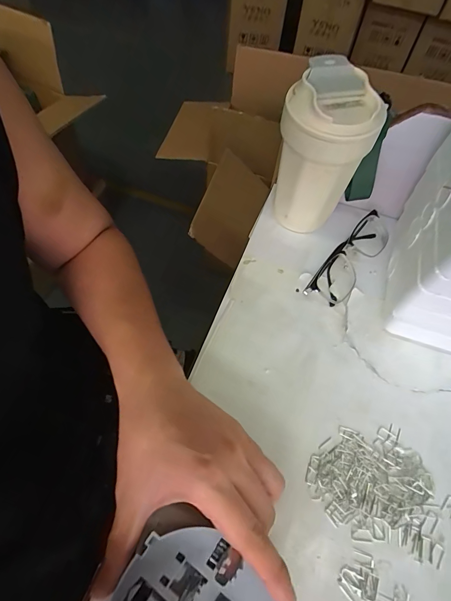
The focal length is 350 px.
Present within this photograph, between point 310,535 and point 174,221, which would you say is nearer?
point 310,535

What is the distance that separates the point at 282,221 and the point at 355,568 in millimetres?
332

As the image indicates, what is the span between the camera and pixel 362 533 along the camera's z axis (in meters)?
0.268

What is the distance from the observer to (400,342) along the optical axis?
35.4 centimetres

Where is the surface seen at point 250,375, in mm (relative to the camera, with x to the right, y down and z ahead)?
(23, 69, 327)

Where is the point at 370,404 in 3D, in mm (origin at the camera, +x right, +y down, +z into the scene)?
(132, 95, 321)

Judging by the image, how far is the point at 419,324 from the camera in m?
0.326

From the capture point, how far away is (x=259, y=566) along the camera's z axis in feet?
0.687

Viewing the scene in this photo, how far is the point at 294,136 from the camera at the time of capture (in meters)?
0.314

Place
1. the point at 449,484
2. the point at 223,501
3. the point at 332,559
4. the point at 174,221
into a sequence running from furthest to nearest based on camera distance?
1. the point at 174,221
2. the point at 449,484
3. the point at 332,559
4. the point at 223,501

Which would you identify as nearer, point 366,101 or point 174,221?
point 366,101

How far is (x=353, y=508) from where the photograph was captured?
0.276 m

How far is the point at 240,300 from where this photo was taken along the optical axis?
36.3 cm

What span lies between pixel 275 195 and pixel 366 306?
15.8 centimetres

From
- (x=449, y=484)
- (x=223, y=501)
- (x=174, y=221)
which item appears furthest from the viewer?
(x=174, y=221)

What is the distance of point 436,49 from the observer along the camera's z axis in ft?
6.861

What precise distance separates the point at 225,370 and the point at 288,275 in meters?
0.133

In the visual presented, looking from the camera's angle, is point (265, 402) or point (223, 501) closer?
point (223, 501)

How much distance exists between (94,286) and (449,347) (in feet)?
1.124

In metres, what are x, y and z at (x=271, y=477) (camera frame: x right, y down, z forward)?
(0.033, 0.127, 0.254)

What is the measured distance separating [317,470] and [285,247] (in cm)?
23.4

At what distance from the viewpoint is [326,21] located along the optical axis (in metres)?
1.725

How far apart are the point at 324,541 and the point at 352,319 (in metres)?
0.195
